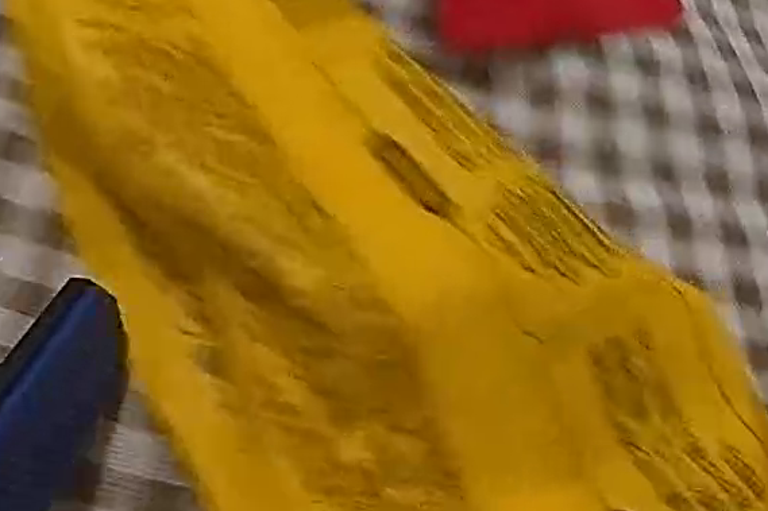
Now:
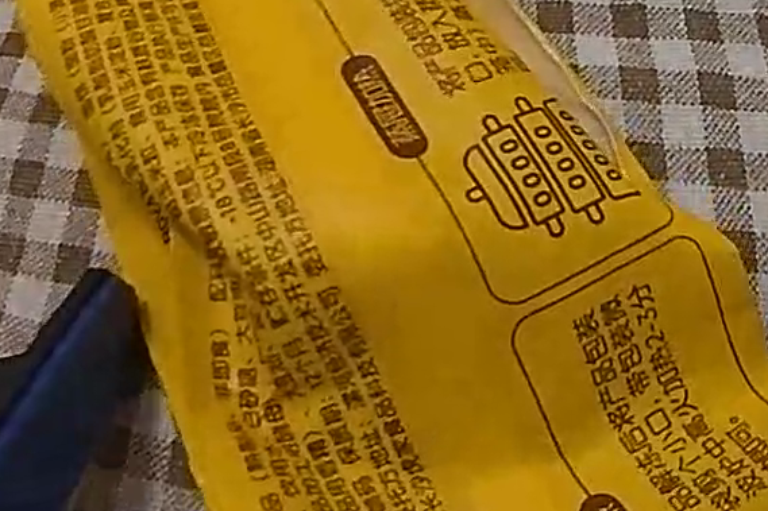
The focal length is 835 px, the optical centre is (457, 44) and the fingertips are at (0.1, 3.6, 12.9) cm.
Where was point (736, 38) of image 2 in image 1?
[689, 184]
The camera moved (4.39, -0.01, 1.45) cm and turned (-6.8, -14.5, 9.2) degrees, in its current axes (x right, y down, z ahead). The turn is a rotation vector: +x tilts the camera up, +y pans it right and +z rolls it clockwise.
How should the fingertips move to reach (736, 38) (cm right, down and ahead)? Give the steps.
In image 1: (689, 184)
Lens distortion: small
With the camera's turn undone = (689, 184) rotated by (6.8, 14.5, -9.2) degrees = (949, 33)
Parallax in x = 949 − 736 = 213 px
Pixels from centre = 949 − 457 = 492 px
Depth = (focal length × move right − pixels from centre × move ahead) ÷ parallax = (835 × 4.39 − 492 × 1.45) ÷ 213 = (3665.65 − 713.4) ÷ 213 = 2952.25 ÷ 213 = 13.9 cm
Right of the camera ≈ 4.8 cm
Down from the camera ≈ -0.1 cm
Offset = (right, down, depth) − fingertips = (4.8, -0.1, 13.9) − (0.1, 3.6, 12.9) = (4.7, -3.7, 1.0) cm
Between the fingers? no
